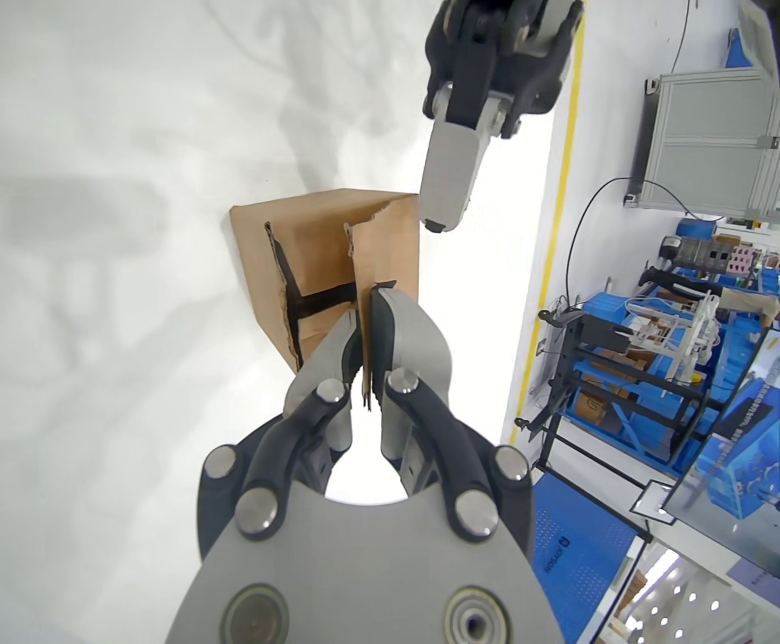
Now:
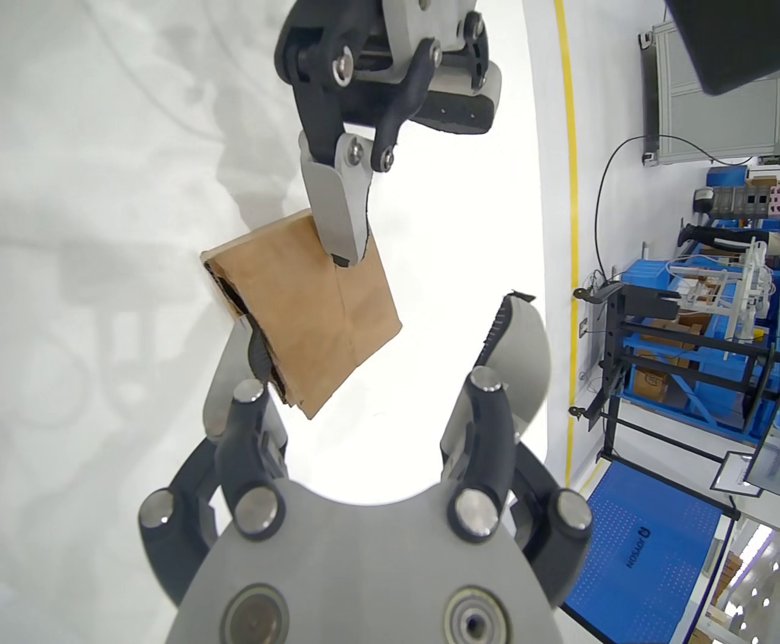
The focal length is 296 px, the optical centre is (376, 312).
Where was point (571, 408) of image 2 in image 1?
[517, 419]
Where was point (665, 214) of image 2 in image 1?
[633, 254]
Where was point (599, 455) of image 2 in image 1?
[535, 465]
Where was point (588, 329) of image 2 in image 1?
[545, 349]
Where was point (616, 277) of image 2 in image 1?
[579, 305]
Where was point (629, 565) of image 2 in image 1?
[546, 570]
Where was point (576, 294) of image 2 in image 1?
[541, 315]
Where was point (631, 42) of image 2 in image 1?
[637, 86]
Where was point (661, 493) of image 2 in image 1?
[584, 508]
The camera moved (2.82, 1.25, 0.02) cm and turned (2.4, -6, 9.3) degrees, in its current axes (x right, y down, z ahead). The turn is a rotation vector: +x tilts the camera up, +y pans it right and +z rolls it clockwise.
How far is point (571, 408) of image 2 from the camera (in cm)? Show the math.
Same point in image 1: (517, 419)
Lens distortion: too large to triangulate
Depth: about 223.2 cm
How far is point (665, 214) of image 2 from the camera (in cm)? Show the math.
Same point in image 1: (633, 254)
Lens distortion: too large to triangulate
Depth: about 282.7 cm
